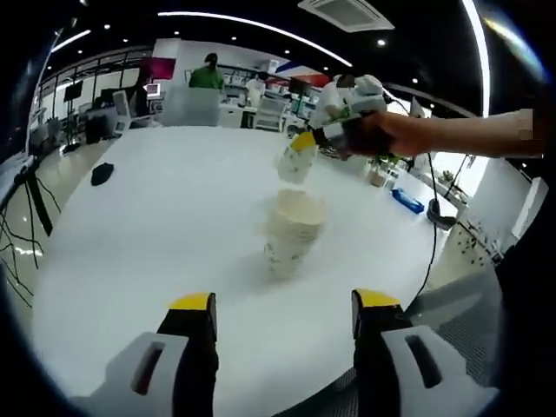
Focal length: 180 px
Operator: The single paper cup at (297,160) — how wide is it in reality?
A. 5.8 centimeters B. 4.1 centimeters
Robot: A
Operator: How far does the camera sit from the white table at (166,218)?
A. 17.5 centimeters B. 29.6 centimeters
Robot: B
